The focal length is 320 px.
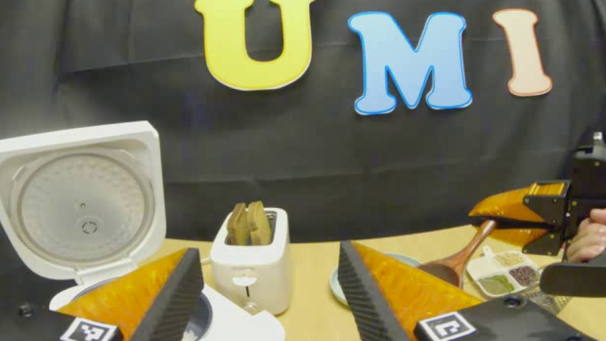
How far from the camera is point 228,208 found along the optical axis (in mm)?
926

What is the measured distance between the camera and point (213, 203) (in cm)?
92.1

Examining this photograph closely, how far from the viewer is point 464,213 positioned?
2.999ft

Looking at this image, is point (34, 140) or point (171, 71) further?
point (171, 71)

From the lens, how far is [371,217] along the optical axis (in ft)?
3.037

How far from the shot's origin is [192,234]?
955mm

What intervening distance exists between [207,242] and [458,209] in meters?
0.791

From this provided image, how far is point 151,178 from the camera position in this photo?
0.428 meters

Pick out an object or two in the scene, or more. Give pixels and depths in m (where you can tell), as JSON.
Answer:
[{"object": "spoon", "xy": [452, 263]}, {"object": "white toaster", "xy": [251, 258], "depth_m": 0.532}]

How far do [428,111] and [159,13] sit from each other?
878 mm

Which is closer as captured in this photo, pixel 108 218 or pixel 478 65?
pixel 108 218

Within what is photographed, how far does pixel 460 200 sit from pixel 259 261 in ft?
2.251

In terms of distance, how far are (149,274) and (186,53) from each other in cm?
85.3

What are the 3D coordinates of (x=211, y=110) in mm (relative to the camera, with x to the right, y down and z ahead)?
(-258, -188, 838)

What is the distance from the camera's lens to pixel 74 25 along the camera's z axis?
74.5 centimetres

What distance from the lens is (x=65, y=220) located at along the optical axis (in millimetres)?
342

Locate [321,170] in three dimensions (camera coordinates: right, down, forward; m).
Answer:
(0.052, 0.001, 0.885)

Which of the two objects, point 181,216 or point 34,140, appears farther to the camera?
point 181,216
